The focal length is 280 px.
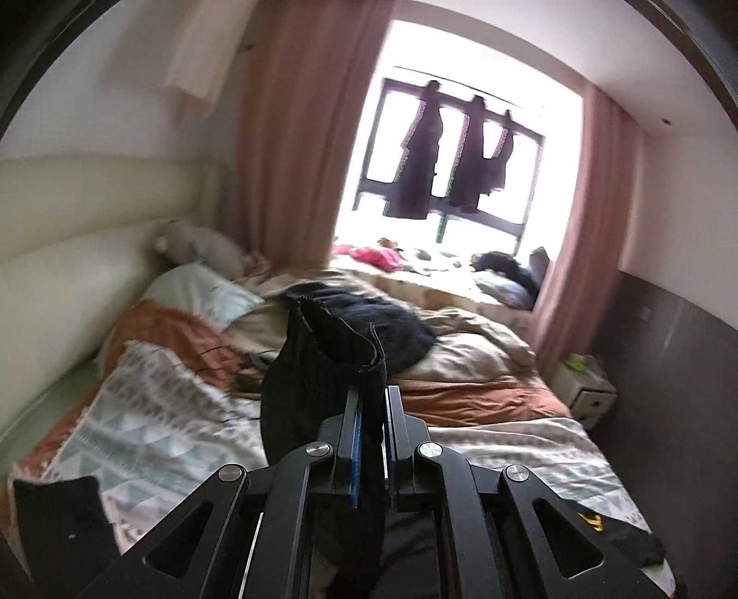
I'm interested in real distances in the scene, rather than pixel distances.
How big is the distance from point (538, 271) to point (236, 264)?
1759 millimetres

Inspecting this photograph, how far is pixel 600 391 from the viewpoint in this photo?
1243 mm

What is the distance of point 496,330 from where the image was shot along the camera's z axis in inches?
48.90

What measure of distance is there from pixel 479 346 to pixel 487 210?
1689 mm

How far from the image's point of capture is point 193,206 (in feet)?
3.786

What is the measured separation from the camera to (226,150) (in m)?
1.204

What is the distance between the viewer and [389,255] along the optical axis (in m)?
1.719

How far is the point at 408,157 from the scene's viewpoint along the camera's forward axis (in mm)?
1558

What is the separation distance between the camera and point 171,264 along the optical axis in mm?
937

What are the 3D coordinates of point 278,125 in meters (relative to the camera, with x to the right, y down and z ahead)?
(-0.472, -0.997, 1.135)

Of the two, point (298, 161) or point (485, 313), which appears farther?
point (485, 313)

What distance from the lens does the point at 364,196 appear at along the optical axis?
7.341 ft

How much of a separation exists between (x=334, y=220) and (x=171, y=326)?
93.0cm

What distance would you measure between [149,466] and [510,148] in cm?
238.4

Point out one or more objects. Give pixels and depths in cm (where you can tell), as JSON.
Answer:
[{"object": "pale patterned blanket", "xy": [152, 415], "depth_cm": 53.4}, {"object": "bright window", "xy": [443, 152]}, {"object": "cream padded headboard", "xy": [69, 267]}, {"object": "rust-brown cover", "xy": [171, 332], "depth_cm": 68.2}, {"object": "dark knitted garment", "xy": [392, 327], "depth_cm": 99.9}, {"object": "mint pillow", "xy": [203, 295], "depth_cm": 82.3}]

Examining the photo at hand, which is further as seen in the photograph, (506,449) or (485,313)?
(485,313)

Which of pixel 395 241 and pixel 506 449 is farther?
pixel 395 241

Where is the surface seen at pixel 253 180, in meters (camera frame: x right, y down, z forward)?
(-0.604, -0.721, 1.241)
